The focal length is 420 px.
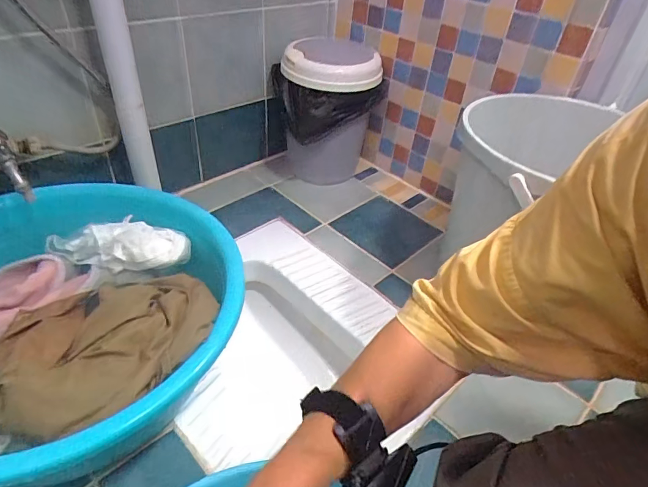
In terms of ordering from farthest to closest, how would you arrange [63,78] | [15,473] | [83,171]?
1. [83,171]
2. [63,78]
3. [15,473]

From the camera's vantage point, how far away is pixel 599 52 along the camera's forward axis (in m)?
0.73

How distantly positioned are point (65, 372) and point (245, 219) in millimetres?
558

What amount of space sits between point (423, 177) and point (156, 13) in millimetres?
714

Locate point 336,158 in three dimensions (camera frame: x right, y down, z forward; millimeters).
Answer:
(32, -215, 1067)

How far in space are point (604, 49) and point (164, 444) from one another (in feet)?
3.09

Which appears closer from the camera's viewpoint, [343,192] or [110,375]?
[110,375]

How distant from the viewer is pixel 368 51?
3.492ft

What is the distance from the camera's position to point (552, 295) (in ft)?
0.94

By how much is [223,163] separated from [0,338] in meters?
0.70

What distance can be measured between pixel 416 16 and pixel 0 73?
33.27 inches

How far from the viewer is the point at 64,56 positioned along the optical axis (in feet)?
2.22

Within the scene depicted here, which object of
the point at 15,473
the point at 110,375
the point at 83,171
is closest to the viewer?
the point at 15,473

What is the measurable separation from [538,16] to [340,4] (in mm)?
485

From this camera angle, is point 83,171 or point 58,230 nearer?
point 58,230

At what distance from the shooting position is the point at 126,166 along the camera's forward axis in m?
0.89

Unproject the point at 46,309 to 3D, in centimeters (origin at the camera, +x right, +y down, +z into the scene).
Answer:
(-36.6, 8.8, 55.6)

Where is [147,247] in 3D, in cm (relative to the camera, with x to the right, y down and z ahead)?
(-27.5, 0.6, 65.3)

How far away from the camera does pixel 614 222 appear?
9.87 inches

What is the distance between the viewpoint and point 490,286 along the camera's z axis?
0.31 metres

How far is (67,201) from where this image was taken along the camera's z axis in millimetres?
728

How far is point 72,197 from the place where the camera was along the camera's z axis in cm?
72.6
